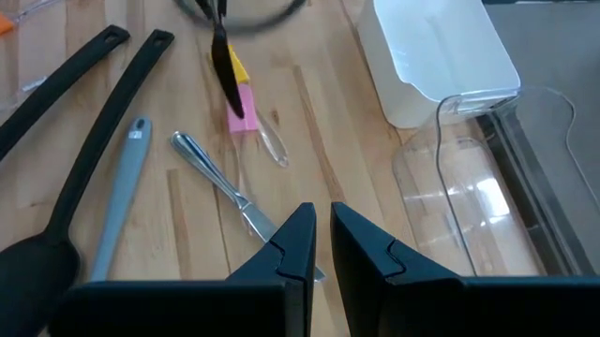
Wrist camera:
As the crow flies, the white tray at column 436, row 57 to the metal knife at column 230, row 191 is thirty-four centimetres.
The estimated depth of the table at column 319, row 140 from the camera is thirty-six centimetres.
The distance from the camera to pixel column 258, row 17 is forty centimetres.
The offset in depth of the white tray at column 436, row 57 relative to the metal knife at column 230, row 191 is eleven centimetres.
